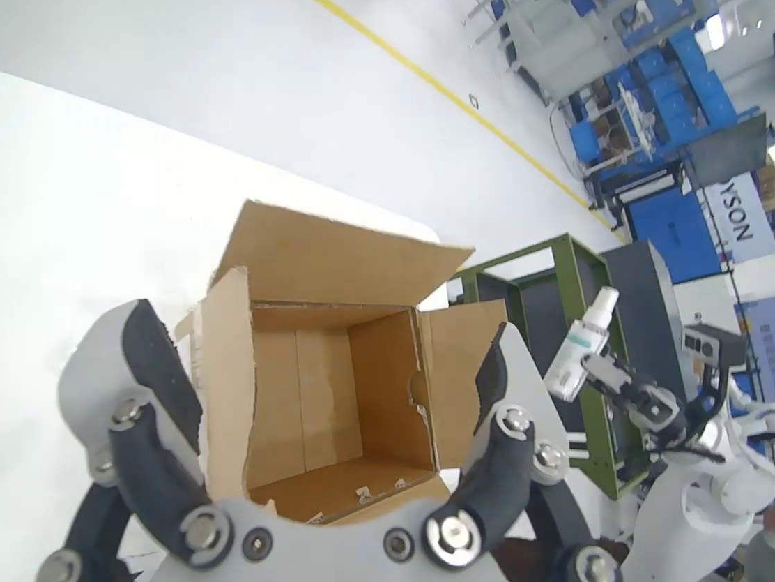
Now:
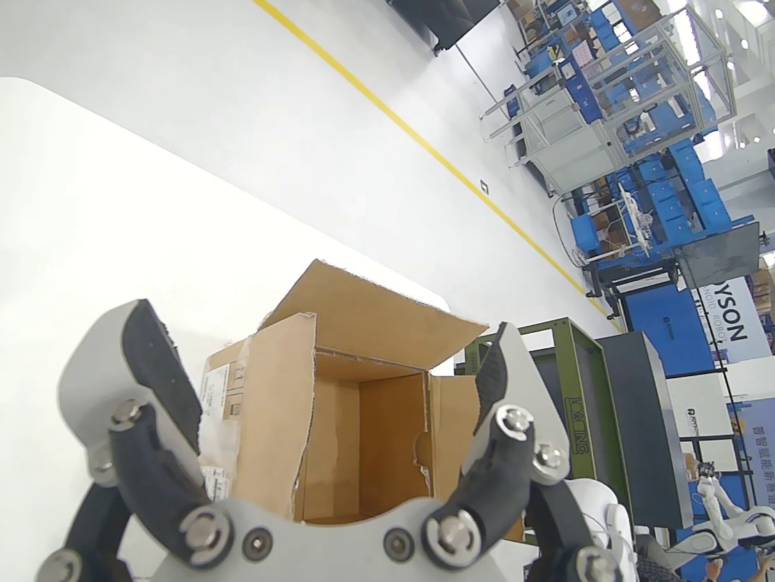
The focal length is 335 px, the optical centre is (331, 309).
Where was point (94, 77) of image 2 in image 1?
[21, 36]
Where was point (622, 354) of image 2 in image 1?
[627, 266]
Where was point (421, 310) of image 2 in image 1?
[393, 242]
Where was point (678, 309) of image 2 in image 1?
[683, 213]
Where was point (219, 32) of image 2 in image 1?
out of view
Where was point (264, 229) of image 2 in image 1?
[219, 175]
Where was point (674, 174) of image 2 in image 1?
[676, 68]
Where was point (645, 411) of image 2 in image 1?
[652, 321]
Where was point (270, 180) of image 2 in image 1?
[235, 123]
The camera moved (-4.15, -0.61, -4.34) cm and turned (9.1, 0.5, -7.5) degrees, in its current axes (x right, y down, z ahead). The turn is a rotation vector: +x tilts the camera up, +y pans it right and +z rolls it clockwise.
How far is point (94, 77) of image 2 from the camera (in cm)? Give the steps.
Same point in image 1: (21, 36)
Lens distortion: too large to triangulate
Depth by eye ≈ 106.7 cm
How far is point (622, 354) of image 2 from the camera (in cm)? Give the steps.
Same point in image 1: (627, 266)
Lens distortion: too large to triangulate
Depth by eye ≈ 131.7 cm
